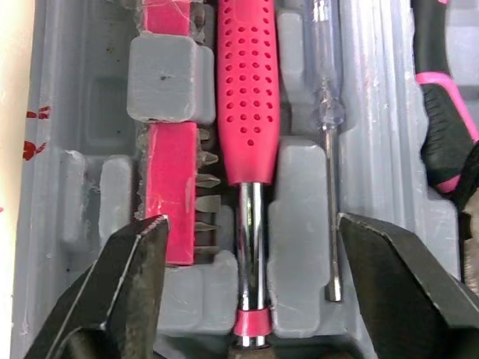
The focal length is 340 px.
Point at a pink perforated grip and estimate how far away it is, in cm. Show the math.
Position in the image: (249, 117)
Edges: (218, 91), (278, 91)
Size in the image = 278 - 218 = 60 px
True size ≈ 2.0 cm
Depth = focal length × true size / size in the image = 340 × 2.0 / 60 = 11.3 cm
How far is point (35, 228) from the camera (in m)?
0.105
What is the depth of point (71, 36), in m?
0.116
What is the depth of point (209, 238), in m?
0.112
